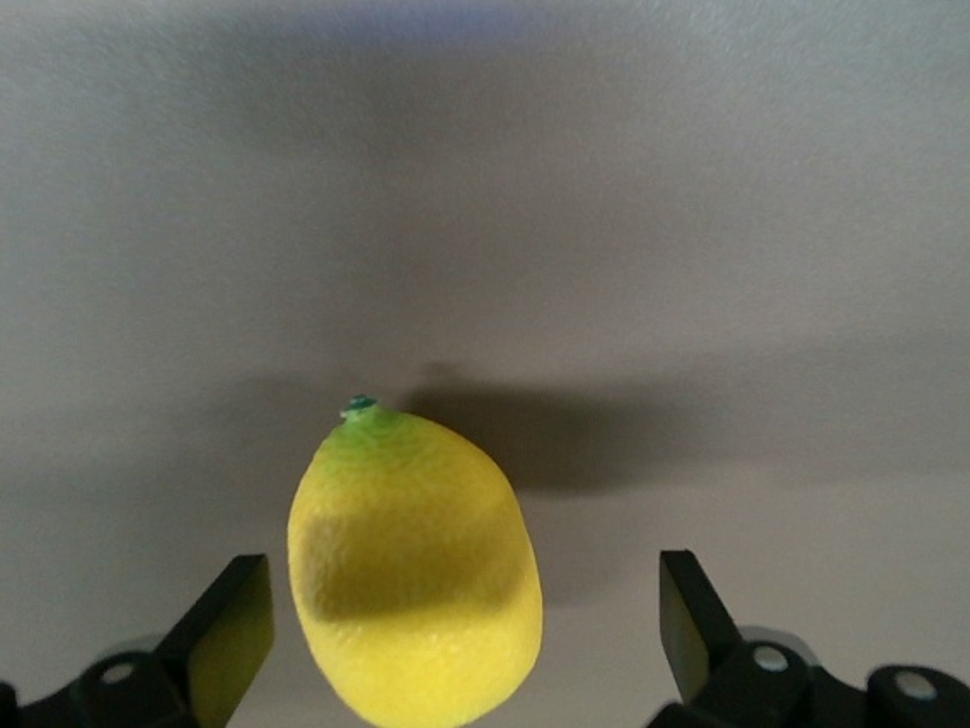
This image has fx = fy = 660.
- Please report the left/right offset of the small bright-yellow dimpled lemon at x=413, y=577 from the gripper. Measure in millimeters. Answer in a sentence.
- In the left-right direction, the small bright-yellow dimpled lemon at x=413, y=577 is displaced from the claw by 10 millimetres left.
